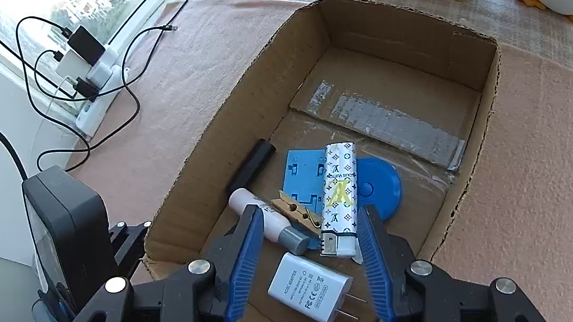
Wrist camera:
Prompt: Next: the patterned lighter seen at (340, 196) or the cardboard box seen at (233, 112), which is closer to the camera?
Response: patterned lighter

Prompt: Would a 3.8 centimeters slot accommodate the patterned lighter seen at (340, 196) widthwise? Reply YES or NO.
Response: YES

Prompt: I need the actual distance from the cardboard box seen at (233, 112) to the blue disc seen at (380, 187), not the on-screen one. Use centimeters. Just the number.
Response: 12.3

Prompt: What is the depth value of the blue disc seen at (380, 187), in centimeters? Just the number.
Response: 19.3

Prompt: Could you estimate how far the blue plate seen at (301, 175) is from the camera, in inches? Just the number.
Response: 8.7

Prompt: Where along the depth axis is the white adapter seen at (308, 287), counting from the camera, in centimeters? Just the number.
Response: 16.6

